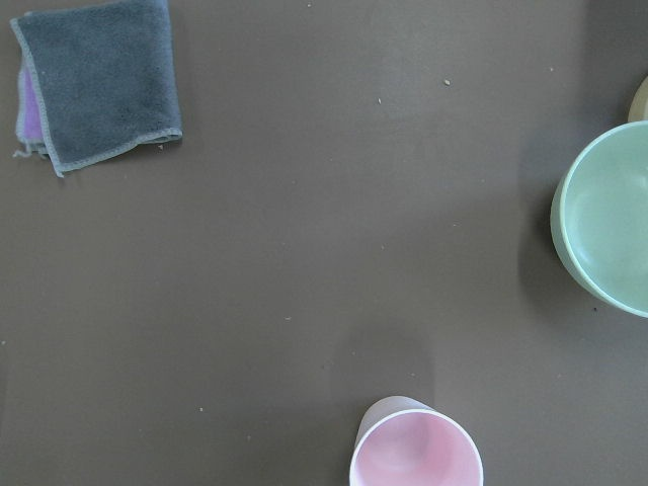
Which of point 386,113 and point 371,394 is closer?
point 371,394

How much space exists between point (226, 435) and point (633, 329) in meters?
0.321

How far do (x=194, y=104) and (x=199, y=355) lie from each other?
20.1cm

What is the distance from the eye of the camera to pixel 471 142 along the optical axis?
375 mm

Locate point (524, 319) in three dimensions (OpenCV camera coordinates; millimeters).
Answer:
(153, 60, 359)

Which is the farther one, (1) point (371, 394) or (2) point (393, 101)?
(2) point (393, 101)

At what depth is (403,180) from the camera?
37.3 centimetres

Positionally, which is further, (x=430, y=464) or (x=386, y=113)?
(x=386, y=113)

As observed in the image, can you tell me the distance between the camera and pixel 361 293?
0.364m

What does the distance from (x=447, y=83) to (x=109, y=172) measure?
0.282 meters

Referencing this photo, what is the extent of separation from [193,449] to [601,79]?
17.09 inches

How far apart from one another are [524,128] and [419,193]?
101 millimetres

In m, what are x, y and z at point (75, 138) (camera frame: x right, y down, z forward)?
(-0.199, -0.082, 0.372)

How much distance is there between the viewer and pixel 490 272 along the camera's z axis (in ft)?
1.193

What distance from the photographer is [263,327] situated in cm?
36.2

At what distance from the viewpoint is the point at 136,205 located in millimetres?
374

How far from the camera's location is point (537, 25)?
1.262 feet

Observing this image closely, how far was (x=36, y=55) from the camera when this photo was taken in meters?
0.377

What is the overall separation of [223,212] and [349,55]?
0.165 meters

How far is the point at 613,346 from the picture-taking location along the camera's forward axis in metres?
0.356

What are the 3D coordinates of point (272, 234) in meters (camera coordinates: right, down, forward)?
(-0.041, -0.006, 0.370)
